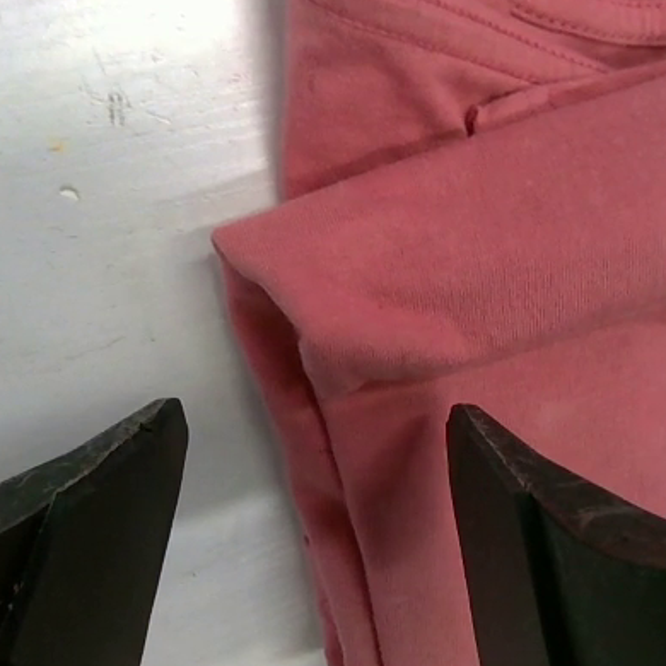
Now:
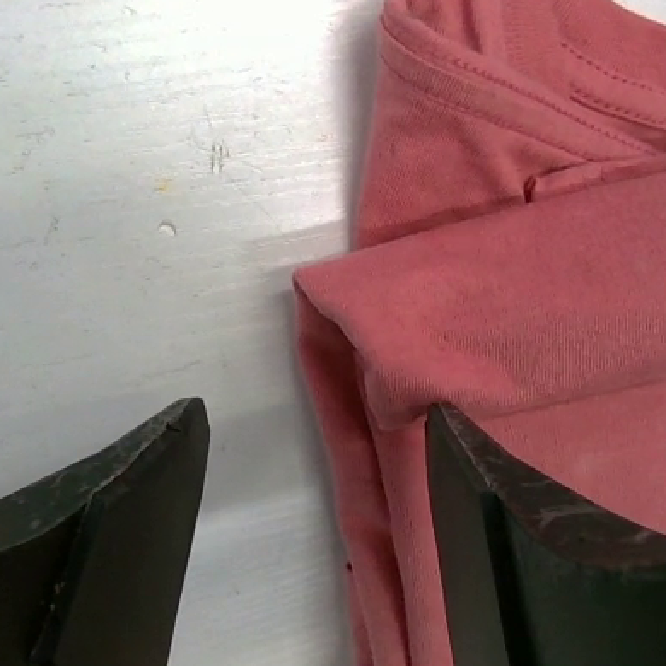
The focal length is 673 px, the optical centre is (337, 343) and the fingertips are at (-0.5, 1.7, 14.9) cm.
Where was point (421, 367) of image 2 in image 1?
[359, 328]
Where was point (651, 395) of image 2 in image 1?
[614, 336]
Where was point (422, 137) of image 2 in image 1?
[343, 69]
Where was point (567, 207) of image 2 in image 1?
[513, 138]
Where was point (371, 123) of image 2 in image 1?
[285, 57]
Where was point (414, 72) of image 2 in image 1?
out of view
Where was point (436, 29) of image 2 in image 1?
out of view
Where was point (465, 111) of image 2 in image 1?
[387, 35]
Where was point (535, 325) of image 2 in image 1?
[482, 273]
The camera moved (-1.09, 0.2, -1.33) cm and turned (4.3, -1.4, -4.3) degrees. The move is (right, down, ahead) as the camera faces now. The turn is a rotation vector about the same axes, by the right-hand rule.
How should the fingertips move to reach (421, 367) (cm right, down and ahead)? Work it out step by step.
Same point in image 1: (359, 328)
Lens distortion: small
Corrected for the turn = (359, 328) rotated by (-4.3, 1.4, 4.3) degrees = (375, 381)
Shift in x = 375 - 421 = -46 px
Pixels from centre = 375 - 337 = 38 px
Depth = (focal length * move right - pixels from centre * move ahead) / shift = (673 * (-1.09) - 38 * (-1.33)) / (-46) = (-733.57 - (-50.54)) / (-46) = -683.03 / (-46) = 14.8 cm
Right of the camera = (x - centre x) * depth / focal length = (421 - 337) * 14.8 / 673 = 1.8 cm
Down from the camera = (y - centre y) * depth / focal length = (367 - 343) * 14.8 / 673 = 0.5 cm
Offset = (right, down, depth) - fingertips = (1.8, 0.5, 14.8) - (-0.5, 1.7, 14.9) = (2.3, -1.2, -0.1) cm
If I closed now, would that point be between the fingertips? maybe
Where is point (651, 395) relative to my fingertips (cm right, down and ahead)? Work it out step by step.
Same point in image 1: (614, 336)
Lens distortion: small
Corrected for the turn = (614, 336) rotated by (-4.3, 1.4, 4.3) degrees = (632, 408)
Shift in x = 632 - 651 = -19 px
Pixels from centre = 632 - 337 = 295 px
Depth = (focal length * move right - pixels from centre * move ahead) / shift = (673 * (-1.09) - 295 * (-1.33)) / (-19) = (-733.57 - (-392.35)) / (-19) = -341.22 / (-19) = 18.0 cm
Right of the camera = (x - centre x) * depth / focal length = (651 - 337) * 18.0 / 673 = 8.4 cm
Down from the camera = (y - centre y) * depth / focal length = (395 - 343) * 18.0 / 673 = 1.4 cm
Offset = (right, down, depth) - fingertips = (8.4, 1.4, 18.0) - (-0.5, 1.7, 14.9) = (8.9, -0.3, 3.1) cm
If I closed now, would that point be between the fingertips? no
